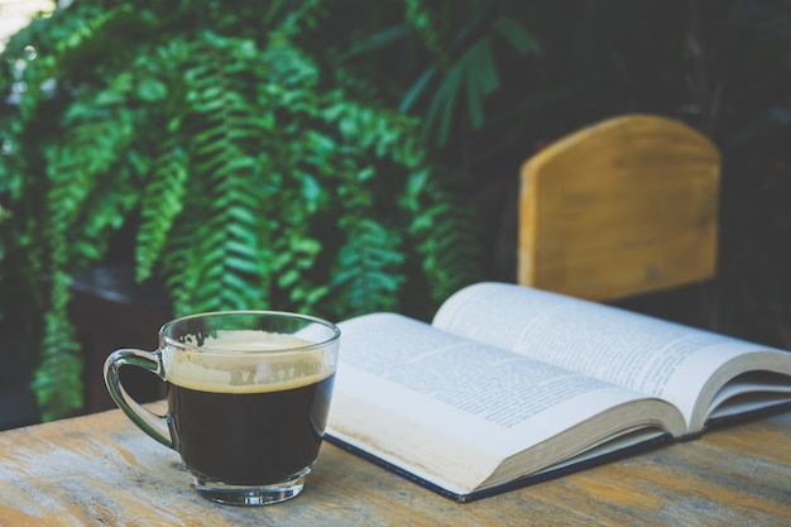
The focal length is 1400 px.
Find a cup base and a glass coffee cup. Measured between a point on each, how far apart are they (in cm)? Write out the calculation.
Cup base: at (252, 490), depth ≈ 65.7 cm
Glass coffee cup: at (238, 399), depth ≈ 64.3 cm
Offset in the image plane ≈ 4.4 cm
Depth offset = 65.7 - 64.3 = 1.4 cm
Total distance = √(offset in the image plane² + depth offset²) = √(4.4² + 1.4²) = 4.6 cm
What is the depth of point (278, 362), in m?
0.645
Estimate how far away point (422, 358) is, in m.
0.817
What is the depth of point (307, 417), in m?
0.665
